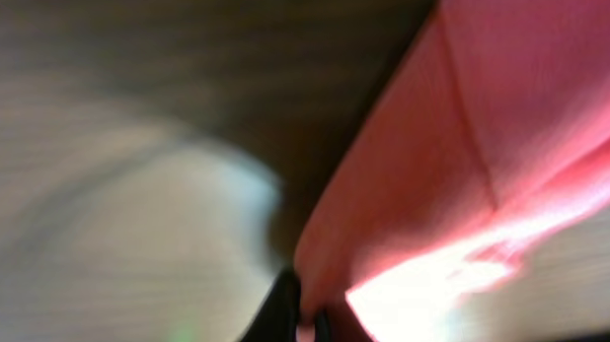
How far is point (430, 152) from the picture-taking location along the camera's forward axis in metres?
0.098

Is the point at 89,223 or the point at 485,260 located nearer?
the point at 89,223

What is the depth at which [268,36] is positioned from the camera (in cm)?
8.4

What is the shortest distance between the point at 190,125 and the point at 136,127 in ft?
0.051

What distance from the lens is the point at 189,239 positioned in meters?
0.121

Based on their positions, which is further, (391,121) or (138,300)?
(138,300)

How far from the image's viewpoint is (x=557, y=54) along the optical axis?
0.084 m

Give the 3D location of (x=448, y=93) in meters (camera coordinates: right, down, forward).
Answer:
(0.041, -0.022, 0.090)

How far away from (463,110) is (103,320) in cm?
17.1

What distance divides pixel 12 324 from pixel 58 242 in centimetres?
6.1

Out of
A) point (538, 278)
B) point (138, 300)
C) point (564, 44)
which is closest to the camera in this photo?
point (564, 44)

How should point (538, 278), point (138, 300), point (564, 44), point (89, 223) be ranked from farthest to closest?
1. point (538, 278)
2. point (138, 300)
3. point (89, 223)
4. point (564, 44)

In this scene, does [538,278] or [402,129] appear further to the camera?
[538,278]

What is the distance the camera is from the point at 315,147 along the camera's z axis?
104mm

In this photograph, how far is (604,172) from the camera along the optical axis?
112 mm

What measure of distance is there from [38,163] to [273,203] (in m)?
0.074

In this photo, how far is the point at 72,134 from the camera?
0.306 feet

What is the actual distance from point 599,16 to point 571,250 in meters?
0.117

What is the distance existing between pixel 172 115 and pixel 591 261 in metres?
0.203

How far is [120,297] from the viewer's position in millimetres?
137

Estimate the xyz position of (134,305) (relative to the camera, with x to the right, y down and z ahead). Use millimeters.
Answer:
(-75, 59, 141)

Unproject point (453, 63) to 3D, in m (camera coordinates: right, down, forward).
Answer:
(0.040, -0.029, 0.086)

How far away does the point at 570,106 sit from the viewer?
0.090 m
